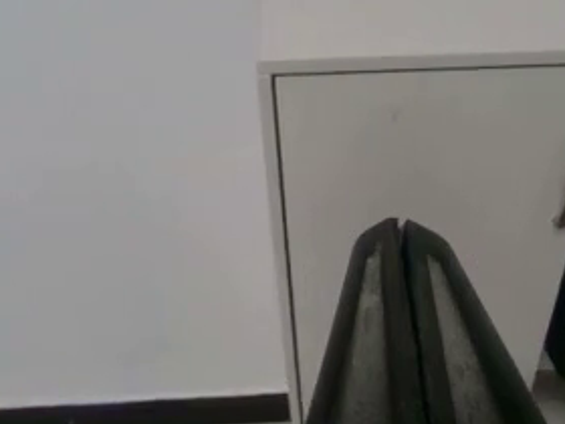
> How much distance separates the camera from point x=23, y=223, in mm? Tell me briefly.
843 mm from the camera.
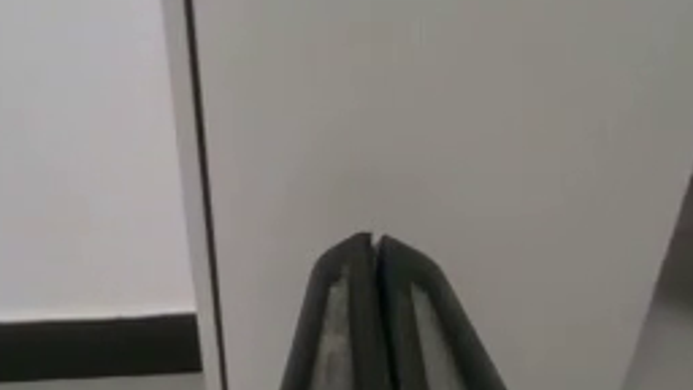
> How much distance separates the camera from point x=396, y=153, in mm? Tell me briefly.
400 mm from the camera.
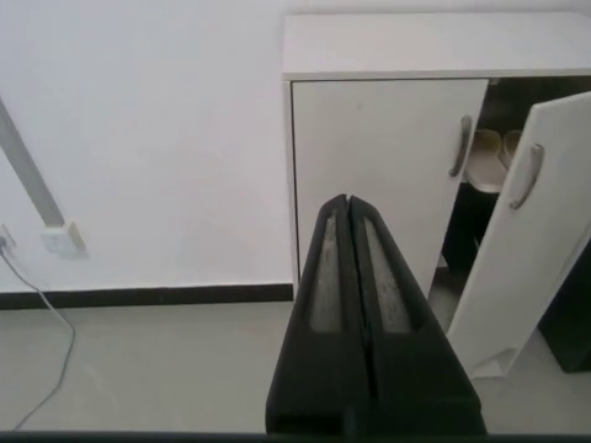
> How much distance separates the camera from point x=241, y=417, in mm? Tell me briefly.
900 mm from the camera.
